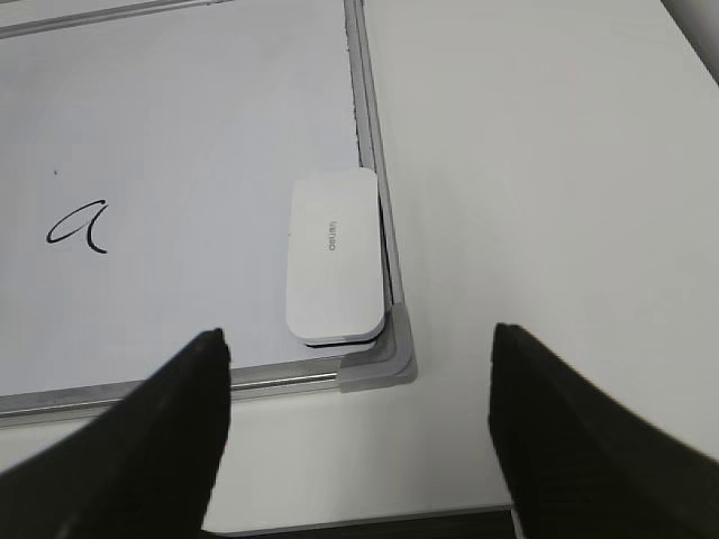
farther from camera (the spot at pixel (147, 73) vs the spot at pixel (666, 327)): spot at pixel (147, 73)
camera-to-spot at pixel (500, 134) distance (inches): 17
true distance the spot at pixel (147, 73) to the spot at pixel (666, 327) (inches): 19
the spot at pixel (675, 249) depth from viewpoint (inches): 14
